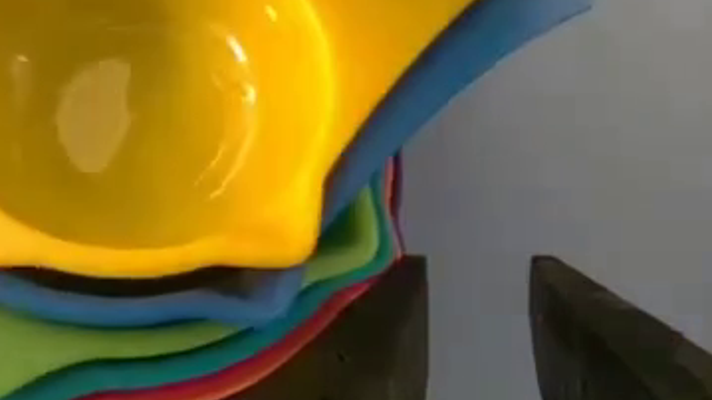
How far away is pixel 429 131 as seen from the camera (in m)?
0.18

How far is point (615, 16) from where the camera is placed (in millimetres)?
218

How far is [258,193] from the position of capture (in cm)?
9.2

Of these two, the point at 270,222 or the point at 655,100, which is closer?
the point at 270,222

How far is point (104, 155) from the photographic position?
9.5 cm

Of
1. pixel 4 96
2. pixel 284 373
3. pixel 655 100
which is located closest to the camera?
pixel 284 373

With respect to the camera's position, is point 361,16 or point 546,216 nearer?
point 361,16

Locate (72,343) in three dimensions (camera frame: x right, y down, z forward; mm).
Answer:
(-39, 20, 93)

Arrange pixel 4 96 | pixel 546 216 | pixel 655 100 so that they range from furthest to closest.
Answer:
1. pixel 655 100
2. pixel 546 216
3. pixel 4 96

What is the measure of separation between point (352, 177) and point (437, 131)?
0.09 metres

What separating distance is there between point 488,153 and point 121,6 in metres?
0.12

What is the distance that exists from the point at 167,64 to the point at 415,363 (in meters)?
0.06

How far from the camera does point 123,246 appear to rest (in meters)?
0.09

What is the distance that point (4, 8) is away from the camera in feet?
0.29

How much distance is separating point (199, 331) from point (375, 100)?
4.3cm

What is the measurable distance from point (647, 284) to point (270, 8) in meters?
0.16

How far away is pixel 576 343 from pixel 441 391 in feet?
0.31

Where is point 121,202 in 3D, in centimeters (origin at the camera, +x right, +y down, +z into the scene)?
(-3.2, 0.0, 9.2)

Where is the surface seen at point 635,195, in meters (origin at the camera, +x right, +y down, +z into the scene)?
(0.092, -0.002, 0.204)

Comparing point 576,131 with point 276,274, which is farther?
point 576,131

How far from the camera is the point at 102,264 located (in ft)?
0.28

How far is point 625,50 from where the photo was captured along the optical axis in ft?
0.71

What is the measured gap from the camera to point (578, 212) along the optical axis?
0.20m
